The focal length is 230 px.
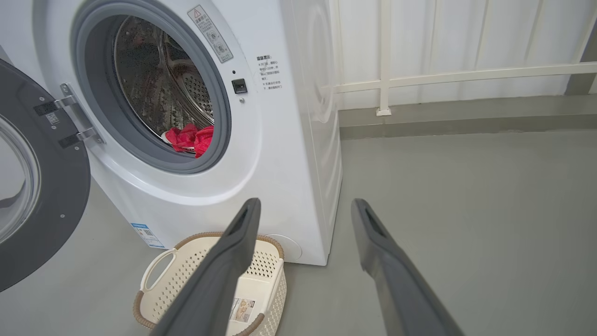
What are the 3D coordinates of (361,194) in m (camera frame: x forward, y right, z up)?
(0.763, 0.214, -0.089)

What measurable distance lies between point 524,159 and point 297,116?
0.853 metres

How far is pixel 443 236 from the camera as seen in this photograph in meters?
0.575

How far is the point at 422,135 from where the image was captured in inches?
38.97

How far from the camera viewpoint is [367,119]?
107.4 centimetres

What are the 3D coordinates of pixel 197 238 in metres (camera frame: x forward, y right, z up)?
(0.565, -0.247, -0.175)

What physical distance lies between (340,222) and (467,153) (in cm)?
56.0

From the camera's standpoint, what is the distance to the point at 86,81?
0.439 metres

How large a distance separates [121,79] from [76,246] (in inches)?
29.93

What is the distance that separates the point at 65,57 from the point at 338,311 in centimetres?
74.5

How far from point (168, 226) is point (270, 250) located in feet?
1.025

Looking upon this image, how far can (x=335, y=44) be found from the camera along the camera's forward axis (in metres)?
1.016

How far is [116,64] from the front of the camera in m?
0.485

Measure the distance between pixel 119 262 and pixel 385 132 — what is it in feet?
3.679

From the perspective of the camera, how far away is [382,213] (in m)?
0.681

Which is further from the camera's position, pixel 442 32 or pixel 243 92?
pixel 442 32

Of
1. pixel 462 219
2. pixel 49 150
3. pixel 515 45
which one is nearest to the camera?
pixel 49 150

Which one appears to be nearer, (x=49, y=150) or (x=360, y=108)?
(x=49, y=150)

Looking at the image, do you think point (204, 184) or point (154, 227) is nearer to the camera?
point (204, 184)

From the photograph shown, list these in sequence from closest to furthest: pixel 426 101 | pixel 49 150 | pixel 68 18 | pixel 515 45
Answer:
pixel 68 18
pixel 49 150
pixel 515 45
pixel 426 101

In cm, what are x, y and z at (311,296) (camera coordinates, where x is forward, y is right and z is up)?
(52.0, 3.3, -29.3)

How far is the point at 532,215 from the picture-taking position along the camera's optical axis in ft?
1.851

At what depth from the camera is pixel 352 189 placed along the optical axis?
31.30 inches
